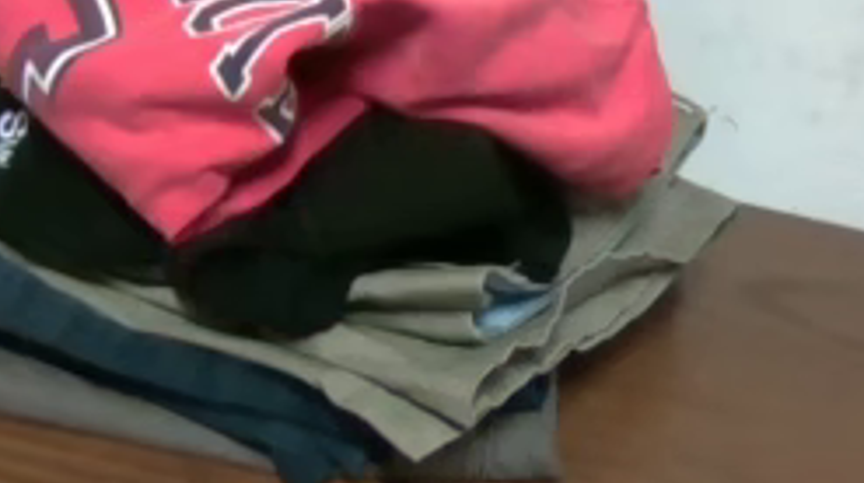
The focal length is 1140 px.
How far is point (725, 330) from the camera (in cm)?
50.1
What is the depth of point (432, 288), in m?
0.35
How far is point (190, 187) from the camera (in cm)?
32.1
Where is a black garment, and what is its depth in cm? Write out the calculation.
Location: (421, 194)
Edge pixels: (174, 258), (546, 173)
Span in the image = sqrt((546 - 174)**2 + (258 - 173)**2) = 382 px
Actual span ~ 12.4 cm
Distance = focal length * actual span / span in the image = 1140 * 12.4 / 382 = 37.0 cm
